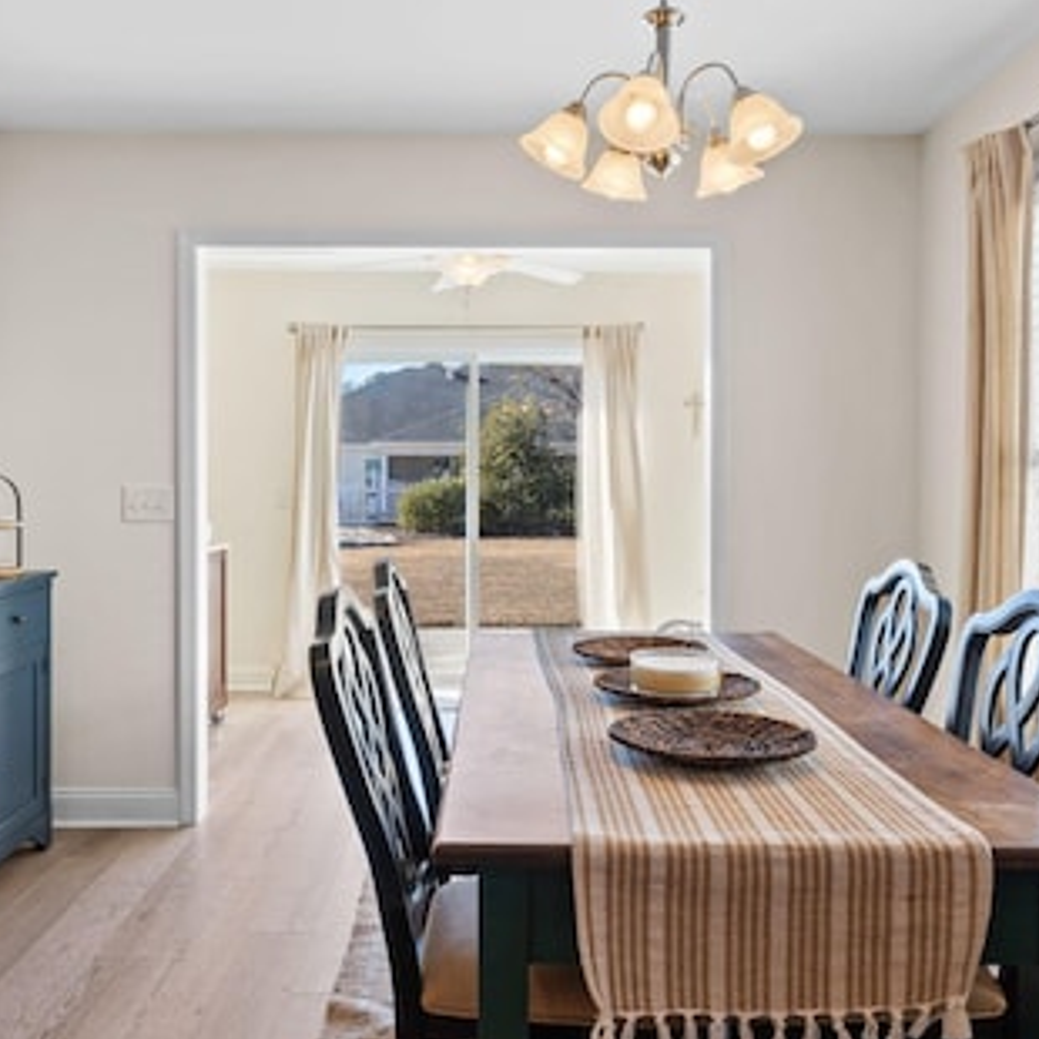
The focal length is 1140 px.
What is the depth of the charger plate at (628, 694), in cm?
229.3
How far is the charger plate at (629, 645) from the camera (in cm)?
282.2
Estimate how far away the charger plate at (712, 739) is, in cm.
185.8
